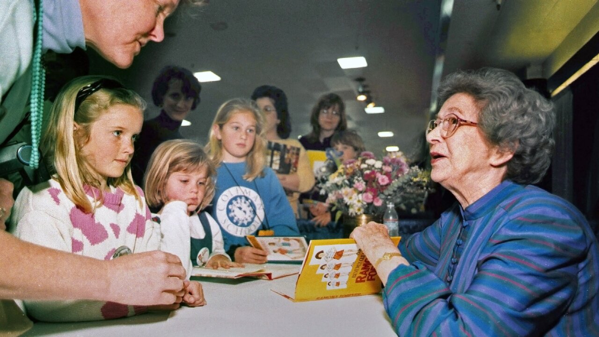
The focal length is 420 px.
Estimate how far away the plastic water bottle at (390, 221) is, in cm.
254.3
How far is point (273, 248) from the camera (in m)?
2.219
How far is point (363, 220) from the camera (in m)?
2.453
